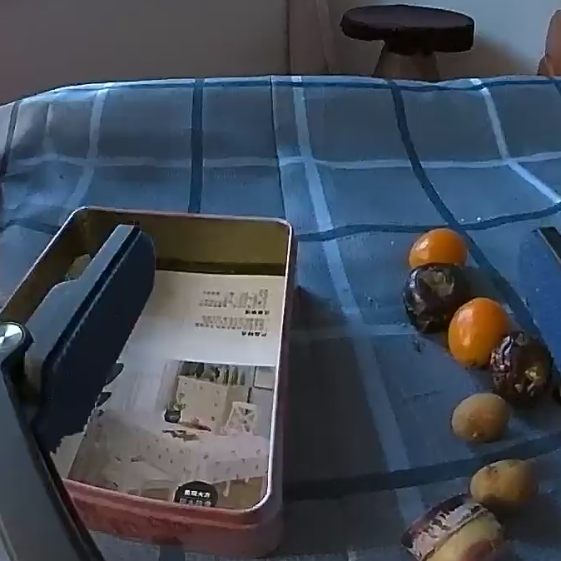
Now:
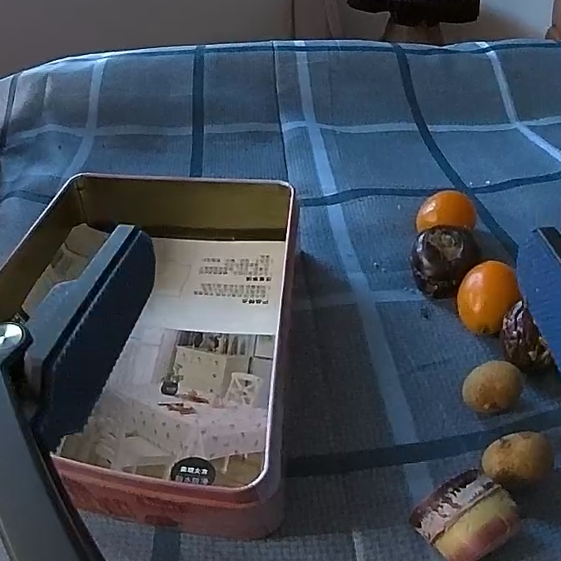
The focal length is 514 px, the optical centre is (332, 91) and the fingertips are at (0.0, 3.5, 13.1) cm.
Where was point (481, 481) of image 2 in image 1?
[469, 505]
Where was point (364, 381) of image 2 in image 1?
[359, 411]
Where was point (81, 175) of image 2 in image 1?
[85, 208]
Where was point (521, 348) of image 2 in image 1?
[508, 381]
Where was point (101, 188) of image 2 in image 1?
[104, 221]
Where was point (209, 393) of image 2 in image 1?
[211, 421]
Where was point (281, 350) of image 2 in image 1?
[282, 380]
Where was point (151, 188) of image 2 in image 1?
[153, 221]
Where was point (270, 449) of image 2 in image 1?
[272, 474]
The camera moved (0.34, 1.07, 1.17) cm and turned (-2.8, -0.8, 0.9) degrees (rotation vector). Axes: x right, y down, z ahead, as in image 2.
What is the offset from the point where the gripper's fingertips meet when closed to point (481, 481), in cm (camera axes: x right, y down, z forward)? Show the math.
Same point in image 1: (469, 505)
Lens distortion: too large to triangulate
Depth ≈ 13.7 cm
Right of the camera ≈ 5.3 cm
Down from the camera ≈ 13.8 cm
From the fingertips = (right, down, depth) - fingertips = (5.3, 13.8, 13.7) - (0.0, 3.5, 13.1) = (5.3, 10.3, 0.6) cm
Between the fingers? no
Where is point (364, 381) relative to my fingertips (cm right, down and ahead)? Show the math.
Same point in image 1: (359, 411)
Lens distortion: too large to triangulate
Depth ≈ 21.5 cm
Right of the camera ≈ 1.5 cm
Down from the camera ≈ 13.7 cm
From the fingertips = (right, down, depth) - fingertips = (1.5, 13.7, 21.5) - (0.0, 3.5, 13.1) = (1.5, 10.2, 8.4) cm
Between the fingers? no
